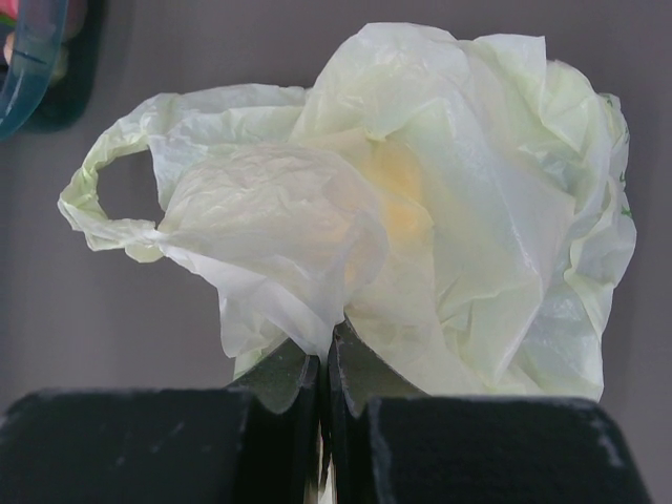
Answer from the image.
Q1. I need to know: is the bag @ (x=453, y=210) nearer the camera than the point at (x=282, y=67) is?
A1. Yes.

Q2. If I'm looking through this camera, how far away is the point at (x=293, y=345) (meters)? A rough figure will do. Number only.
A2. 0.10

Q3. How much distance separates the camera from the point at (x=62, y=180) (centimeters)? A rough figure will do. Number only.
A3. 40

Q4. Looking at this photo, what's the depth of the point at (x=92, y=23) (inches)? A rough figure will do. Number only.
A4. 15

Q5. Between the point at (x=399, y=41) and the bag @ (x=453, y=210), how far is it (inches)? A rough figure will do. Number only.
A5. 4

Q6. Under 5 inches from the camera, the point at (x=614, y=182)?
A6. No.

